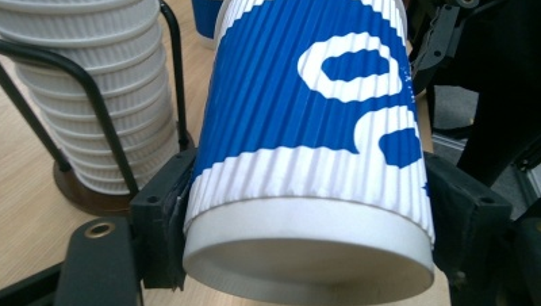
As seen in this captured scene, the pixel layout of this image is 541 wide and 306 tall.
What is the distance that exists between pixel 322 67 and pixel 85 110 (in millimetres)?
144

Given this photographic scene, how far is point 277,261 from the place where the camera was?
2.59 inches

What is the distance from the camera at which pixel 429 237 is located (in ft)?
0.202

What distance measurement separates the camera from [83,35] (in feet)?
0.423

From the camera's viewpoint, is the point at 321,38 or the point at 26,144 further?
the point at 26,144

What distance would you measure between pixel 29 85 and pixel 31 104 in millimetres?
162

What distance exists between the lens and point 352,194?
53 mm

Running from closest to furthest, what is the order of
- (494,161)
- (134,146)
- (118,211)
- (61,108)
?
1. (61,108)
2. (134,146)
3. (118,211)
4. (494,161)

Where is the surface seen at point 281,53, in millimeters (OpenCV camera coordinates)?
(3, -23, 67)

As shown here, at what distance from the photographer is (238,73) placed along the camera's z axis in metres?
0.070

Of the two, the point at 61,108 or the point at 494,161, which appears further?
the point at 494,161

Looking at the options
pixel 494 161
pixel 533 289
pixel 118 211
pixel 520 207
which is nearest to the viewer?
pixel 533 289

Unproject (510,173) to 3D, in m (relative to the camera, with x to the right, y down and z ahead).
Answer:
(1.054, 0.092, 1.271)

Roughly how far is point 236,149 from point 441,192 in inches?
2.18

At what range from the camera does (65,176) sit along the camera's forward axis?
218 millimetres

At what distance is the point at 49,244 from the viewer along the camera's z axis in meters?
0.195

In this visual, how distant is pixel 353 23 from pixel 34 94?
171 mm

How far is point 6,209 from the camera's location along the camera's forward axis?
8.12 inches

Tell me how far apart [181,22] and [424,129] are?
357 millimetres

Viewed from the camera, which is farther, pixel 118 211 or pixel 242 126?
pixel 118 211

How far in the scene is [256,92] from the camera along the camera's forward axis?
65mm

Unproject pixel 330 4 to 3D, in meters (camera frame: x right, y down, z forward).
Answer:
(0.015, -0.037, 0.071)

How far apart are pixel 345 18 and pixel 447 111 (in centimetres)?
157.0
